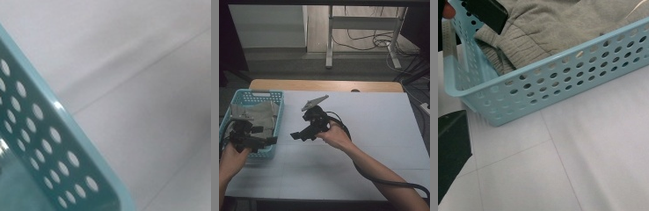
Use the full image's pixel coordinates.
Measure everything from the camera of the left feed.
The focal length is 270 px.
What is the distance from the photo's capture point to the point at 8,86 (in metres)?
0.15

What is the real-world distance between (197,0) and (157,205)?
0.945ft

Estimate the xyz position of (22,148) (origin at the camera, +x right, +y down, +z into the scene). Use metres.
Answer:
(-0.054, 0.028, 0.175)

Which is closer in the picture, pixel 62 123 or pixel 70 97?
pixel 62 123

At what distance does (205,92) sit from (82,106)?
0.14m

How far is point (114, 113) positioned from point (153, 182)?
6.6 centimetres

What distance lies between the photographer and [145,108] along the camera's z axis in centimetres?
25.6

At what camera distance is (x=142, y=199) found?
0.698ft

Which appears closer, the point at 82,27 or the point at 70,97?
the point at 70,97

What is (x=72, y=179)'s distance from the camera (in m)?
0.14

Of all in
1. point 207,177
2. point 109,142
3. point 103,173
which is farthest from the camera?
point 207,177

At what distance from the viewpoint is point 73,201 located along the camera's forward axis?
155 millimetres

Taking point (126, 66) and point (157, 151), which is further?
point (126, 66)

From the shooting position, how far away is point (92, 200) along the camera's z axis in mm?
137

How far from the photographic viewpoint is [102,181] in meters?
0.12

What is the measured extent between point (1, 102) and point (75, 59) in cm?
10.2

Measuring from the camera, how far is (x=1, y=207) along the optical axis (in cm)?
17.0

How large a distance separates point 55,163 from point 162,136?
0.13 meters

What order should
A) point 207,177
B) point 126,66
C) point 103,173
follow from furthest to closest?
1. point 126,66
2. point 207,177
3. point 103,173

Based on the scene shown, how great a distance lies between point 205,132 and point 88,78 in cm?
12.7

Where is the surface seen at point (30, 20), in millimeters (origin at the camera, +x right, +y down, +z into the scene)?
(-70, -79, 251)

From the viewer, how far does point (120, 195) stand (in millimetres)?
119

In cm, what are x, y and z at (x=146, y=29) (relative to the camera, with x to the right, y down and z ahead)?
(4.6, -8.5, 30.9)
